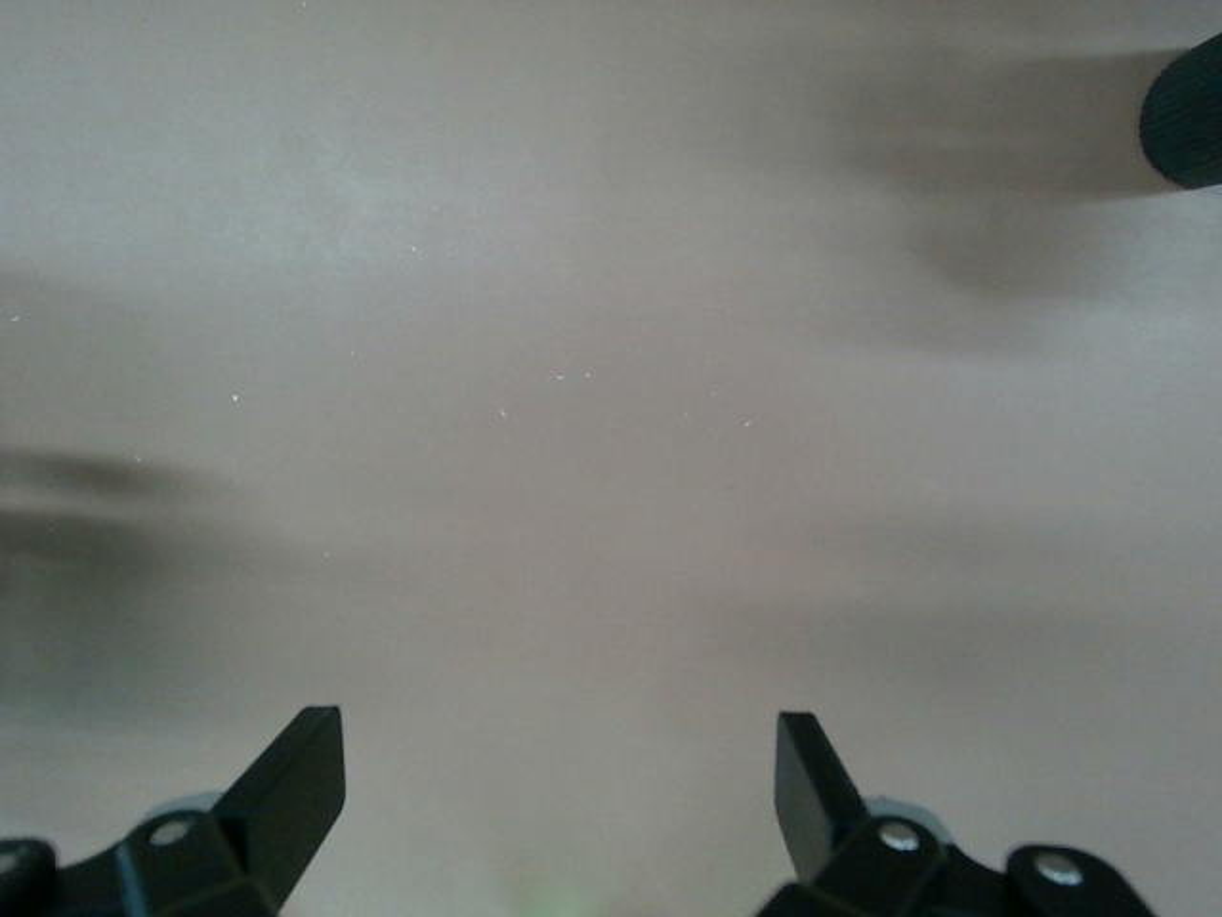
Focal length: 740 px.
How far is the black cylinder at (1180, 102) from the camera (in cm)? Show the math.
Real span ≈ 8.3 cm
Endpoints: (1180, 56), (1180, 186)
Span in pixels = 186 − 56 = 130 px
Depth = focal length × real span / span in pixels = 740 × 8.3 / 130 = 47.2 cm
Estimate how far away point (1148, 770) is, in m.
0.614
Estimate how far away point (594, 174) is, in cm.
55.2
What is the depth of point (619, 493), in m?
0.596
